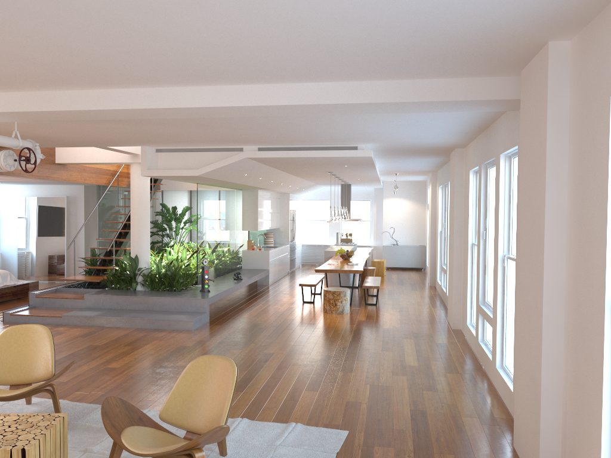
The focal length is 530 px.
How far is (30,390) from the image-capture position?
4018mm

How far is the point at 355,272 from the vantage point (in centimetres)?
955

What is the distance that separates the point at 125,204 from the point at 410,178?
7560 mm

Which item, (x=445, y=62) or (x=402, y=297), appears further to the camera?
(x=402, y=297)

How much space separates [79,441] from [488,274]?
4.55 metres

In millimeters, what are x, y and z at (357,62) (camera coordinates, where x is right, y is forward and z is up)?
(360, 3687, 1162)

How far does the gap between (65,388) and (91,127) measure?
9.52 feet

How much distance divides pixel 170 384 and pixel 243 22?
3.77 metres

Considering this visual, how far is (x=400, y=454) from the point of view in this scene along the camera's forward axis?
3838mm

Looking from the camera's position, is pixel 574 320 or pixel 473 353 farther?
pixel 473 353

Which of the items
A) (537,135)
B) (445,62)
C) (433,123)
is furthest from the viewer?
(433,123)

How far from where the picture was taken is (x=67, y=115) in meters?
4.91

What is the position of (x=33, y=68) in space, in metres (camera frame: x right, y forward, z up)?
(-2.01, 3.90, 1.19)

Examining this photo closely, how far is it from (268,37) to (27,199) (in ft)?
38.5

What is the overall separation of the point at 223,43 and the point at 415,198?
13726 millimetres

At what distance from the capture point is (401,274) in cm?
1488

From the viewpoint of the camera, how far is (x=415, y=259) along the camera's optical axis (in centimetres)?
1610

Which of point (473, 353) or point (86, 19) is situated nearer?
point (86, 19)

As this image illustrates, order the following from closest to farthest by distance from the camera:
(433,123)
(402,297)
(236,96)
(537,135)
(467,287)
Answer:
(537,135) < (236,96) < (433,123) < (467,287) < (402,297)

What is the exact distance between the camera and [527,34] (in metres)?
3.09

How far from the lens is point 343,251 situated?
37.7ft

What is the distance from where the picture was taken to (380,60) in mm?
3639

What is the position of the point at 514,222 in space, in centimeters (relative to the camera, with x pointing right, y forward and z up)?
(202, 512, 7)
